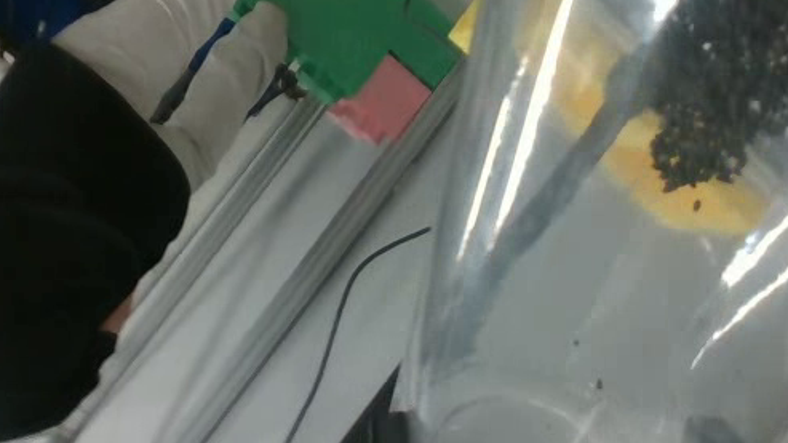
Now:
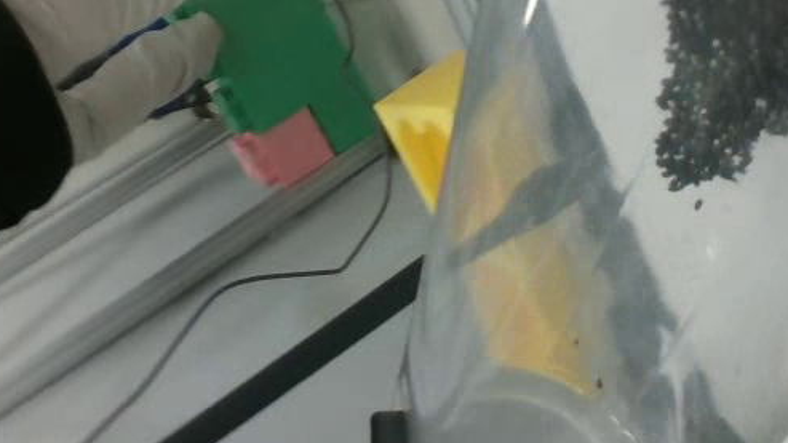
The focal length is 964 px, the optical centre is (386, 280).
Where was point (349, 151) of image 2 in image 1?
[441, 85]
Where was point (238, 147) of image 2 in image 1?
[337, 116]
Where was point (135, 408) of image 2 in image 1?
[323, 393]
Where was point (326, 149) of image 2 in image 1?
[421, 88]
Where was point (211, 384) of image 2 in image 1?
[385, 350]
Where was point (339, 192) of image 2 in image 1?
[446, 126]
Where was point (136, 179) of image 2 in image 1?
[256, 178]
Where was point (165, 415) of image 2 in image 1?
[352, 391]
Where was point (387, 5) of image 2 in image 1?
out of view
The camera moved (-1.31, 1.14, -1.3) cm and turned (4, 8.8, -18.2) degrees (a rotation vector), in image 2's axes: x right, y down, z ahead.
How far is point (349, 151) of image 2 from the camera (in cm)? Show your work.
Match in image 1: (441, 85)
Lens distortion: small
Without the rotation = (441, 85) rotated by (-4, -8.8, 18.2) degrees = (342, 157)
Disparity in x = 342 - 349 = -7 px, too small to triangulate
Depth by eye ~ 258.9 cm
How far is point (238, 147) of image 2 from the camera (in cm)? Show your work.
Match in image 1: (337, 116)
Lens distortion: small
Without the rotation = (337, 116) rotated by (-4, -8.8, 18.2) degrees = (234, 151)
Disparity in x = 234 - 238 = -4 px, too small to triangulate
Depth by eye ~ 259.9 cm
